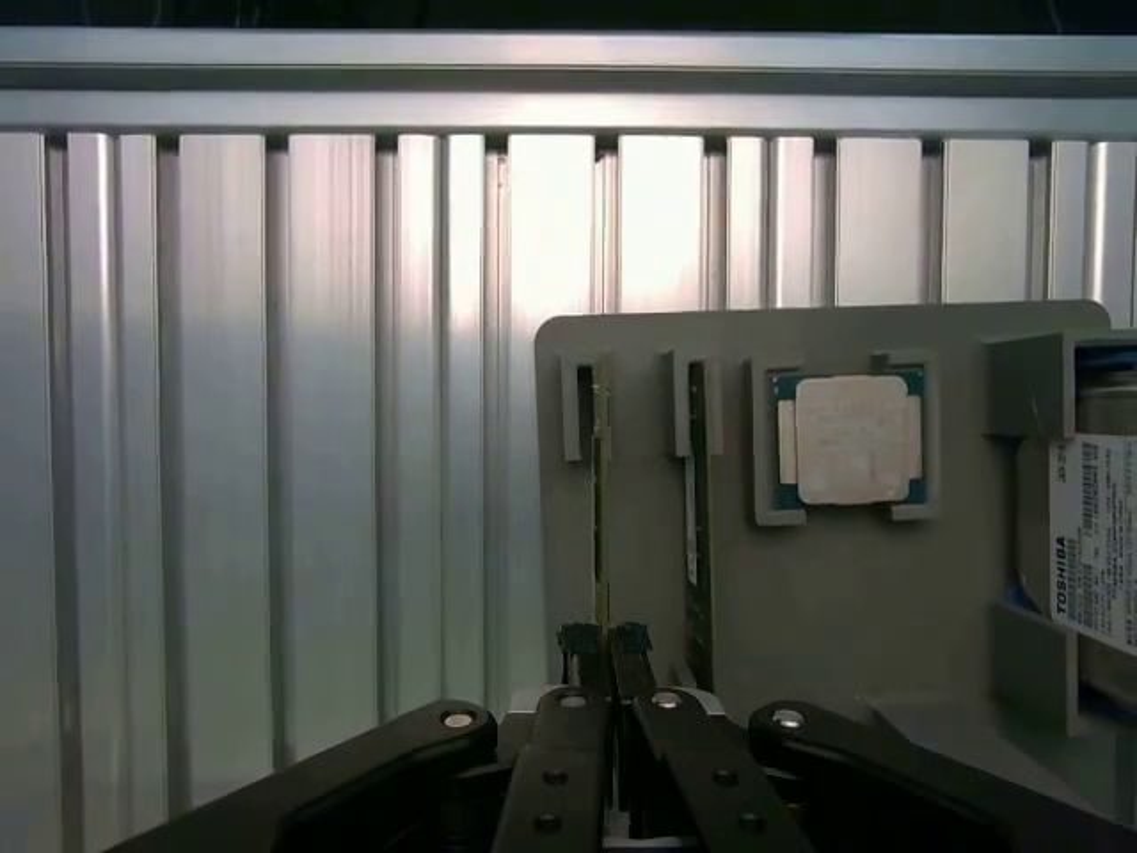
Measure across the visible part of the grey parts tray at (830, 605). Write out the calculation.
Physical size ≈ 16.7 cm
Edges: (543, 518), (1011, 503)
Apparent size = √((1011 − 543)² + (518 − 503)²) = 468 px
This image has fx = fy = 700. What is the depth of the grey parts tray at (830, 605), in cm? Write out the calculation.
Distance from the camera = focal length × physical size ÷ apparent size = 700 × 16.7 ÷ 468 = 25.0 cm
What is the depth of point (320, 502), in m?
0.255
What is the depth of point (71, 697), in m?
0.257
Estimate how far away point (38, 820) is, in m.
0.257
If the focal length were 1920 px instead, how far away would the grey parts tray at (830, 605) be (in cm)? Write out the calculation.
Distance from the camera = focal length × physical size ÷ apparent size = 1920 × 16.7 ÷ 468 = 68.5 cm
